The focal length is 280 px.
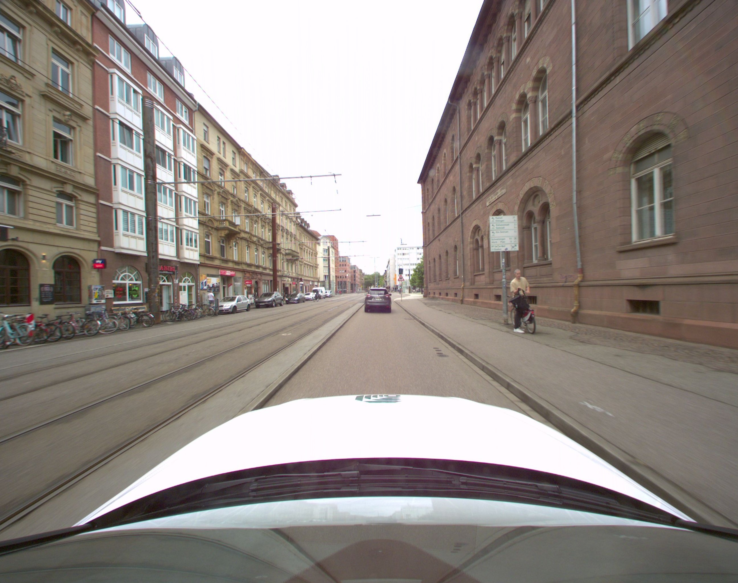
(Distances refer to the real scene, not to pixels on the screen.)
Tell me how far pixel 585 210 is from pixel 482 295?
950 cm

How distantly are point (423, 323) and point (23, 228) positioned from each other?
18.9m

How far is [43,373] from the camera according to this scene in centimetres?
485

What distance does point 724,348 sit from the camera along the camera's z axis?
16.8 feet

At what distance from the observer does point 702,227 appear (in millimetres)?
5869

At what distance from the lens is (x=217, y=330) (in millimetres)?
9960

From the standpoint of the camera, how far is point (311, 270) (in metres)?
67.5

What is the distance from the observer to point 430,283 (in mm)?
37146

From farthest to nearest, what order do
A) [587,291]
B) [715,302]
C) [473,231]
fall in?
[473,231]
[587,291]
[715,302]

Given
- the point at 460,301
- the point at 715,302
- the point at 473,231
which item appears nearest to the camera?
the point at 715,302

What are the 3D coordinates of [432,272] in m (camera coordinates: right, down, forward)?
(7.50, -2.28, 35.87)

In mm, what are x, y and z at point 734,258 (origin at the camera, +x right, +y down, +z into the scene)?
(6986, -596, 5360)

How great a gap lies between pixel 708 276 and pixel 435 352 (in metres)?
5.81

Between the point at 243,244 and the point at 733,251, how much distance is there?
36491 millimetres

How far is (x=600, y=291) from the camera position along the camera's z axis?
27.8ft

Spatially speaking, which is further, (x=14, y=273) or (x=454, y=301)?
(x=454, y=301)

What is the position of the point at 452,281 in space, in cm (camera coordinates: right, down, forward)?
(734, -75, 2591)

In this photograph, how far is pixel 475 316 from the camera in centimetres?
1237

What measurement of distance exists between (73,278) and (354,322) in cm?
1630

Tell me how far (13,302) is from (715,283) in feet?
80.4

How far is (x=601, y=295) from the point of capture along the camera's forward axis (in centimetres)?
844

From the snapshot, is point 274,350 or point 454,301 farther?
point 454,301

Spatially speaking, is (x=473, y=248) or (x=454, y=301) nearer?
(x=473, y=248)
